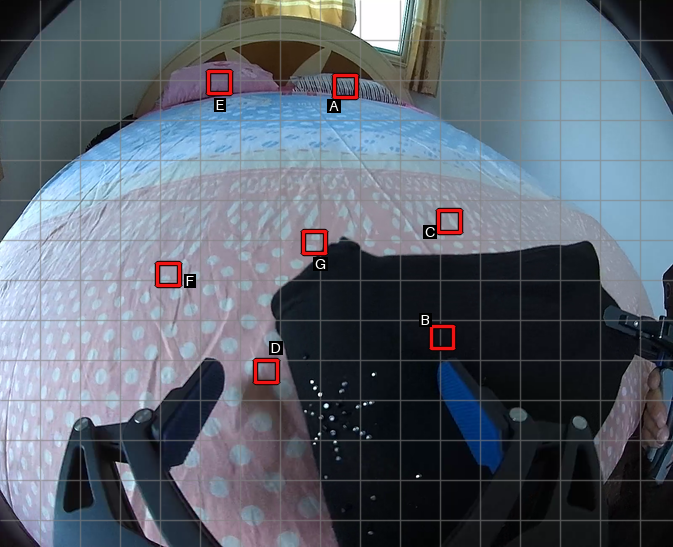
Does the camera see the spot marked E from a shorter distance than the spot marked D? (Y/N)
N

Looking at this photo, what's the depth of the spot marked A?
1104 mm

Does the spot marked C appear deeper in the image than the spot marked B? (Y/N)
Y

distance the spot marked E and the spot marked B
1369 mm

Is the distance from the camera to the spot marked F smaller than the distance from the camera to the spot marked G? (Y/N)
Y

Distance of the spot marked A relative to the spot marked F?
1461 mm

